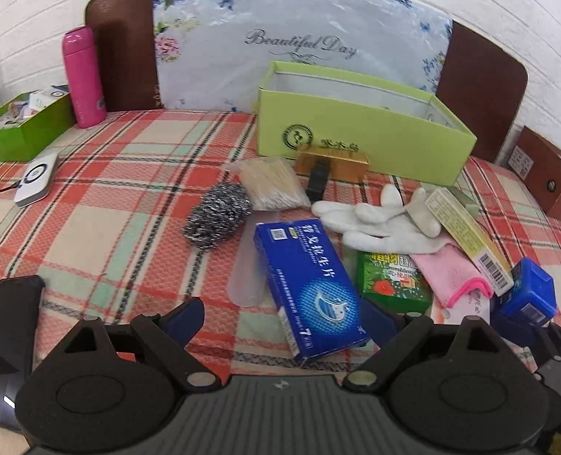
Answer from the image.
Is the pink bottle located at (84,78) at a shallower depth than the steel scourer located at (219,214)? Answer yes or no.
No
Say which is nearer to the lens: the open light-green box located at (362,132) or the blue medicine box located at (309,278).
It looks like the blue medicine box is nearer.
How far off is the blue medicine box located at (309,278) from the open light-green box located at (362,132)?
Close to 19.2cm.
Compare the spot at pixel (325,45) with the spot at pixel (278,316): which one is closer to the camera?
The spot at pixel (278,316), I think.
